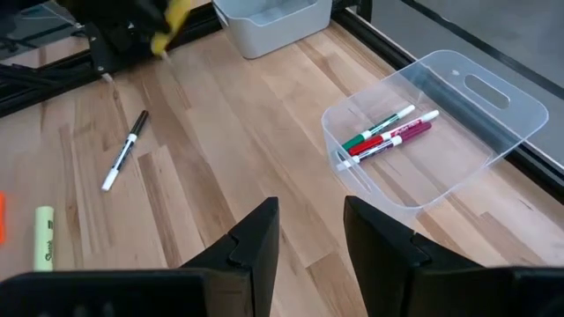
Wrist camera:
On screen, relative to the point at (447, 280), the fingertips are higher.
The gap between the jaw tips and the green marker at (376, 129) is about 28.9 cm.
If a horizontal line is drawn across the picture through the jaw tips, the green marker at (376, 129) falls above it.
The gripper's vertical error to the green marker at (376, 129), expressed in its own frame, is 3.9 cm down.
